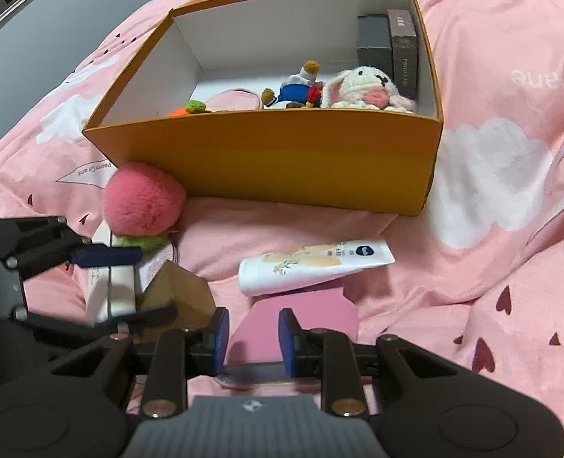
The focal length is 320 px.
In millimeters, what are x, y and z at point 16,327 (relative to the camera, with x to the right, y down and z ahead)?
(-136, 50, 117)

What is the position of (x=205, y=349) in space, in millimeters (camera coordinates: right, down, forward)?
(-23, 36, 90)

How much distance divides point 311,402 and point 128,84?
13.74 inches

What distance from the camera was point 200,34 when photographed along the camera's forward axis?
36.0 centimetres

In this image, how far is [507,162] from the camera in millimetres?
214

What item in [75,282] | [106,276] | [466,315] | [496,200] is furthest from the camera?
[75,282]

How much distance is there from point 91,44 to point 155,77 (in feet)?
4.856

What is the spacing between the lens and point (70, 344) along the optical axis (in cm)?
13.2

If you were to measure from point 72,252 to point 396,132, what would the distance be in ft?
0.733

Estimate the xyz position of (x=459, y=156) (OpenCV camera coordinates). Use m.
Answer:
(0.155, -0.063, 0.243)

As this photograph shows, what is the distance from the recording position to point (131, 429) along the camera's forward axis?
47 mm

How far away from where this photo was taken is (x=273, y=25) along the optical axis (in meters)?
0.330

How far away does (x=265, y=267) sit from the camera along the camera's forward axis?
0.236 meters

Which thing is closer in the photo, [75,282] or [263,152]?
[263,152]

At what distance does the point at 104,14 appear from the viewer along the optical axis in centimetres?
127.0

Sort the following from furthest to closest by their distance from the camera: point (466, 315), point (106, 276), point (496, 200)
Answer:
point (106, 276) > point (496, 200) > point (466, 315)

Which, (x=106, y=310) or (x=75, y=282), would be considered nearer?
(x=106, y=310)

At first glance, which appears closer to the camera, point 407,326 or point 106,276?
point 407,326

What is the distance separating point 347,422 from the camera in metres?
0.052

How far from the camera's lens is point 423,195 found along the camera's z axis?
0.230m

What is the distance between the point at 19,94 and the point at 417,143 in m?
1.569

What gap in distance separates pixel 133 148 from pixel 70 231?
0.102 m

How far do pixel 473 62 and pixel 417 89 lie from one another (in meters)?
0.070
